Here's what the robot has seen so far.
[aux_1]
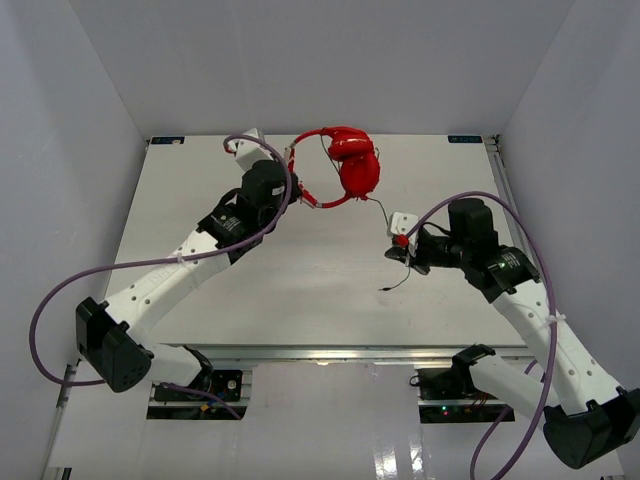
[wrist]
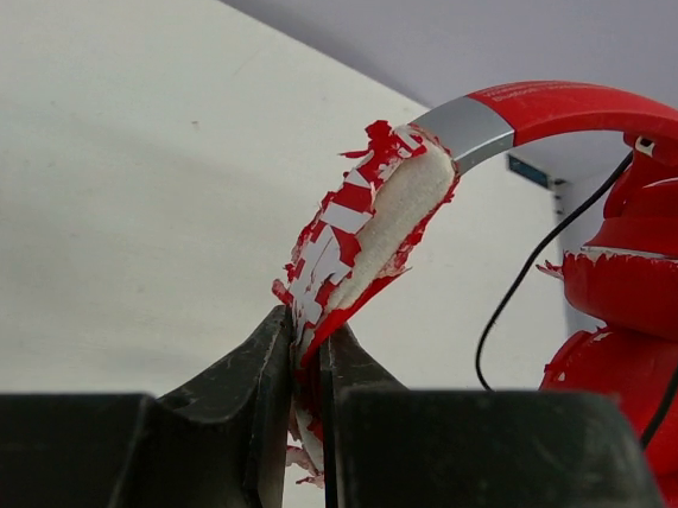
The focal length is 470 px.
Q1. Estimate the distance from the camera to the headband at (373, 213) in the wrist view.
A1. Close to 0.108 meters.

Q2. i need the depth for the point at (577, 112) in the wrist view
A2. The camera is 0.109 meters from the point at (577, 112) in the wrist view.

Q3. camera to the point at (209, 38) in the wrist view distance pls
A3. Depth: 0.502 meters.

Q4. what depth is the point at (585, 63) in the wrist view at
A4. I'd say 0.587 meters.

